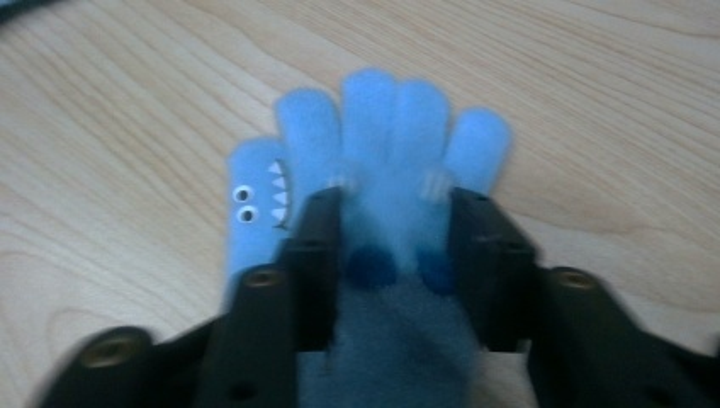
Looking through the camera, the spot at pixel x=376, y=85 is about 12.9 centimetres away.
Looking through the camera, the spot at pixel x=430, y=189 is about 9.5 centimetres away.
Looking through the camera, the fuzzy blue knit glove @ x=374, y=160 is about 11.8 centimetres away.
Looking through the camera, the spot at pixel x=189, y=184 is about 12.3 centimetres away.
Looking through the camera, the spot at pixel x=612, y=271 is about 11.1 centimetres away.
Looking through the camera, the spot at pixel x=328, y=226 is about 7.7 centimetres away.
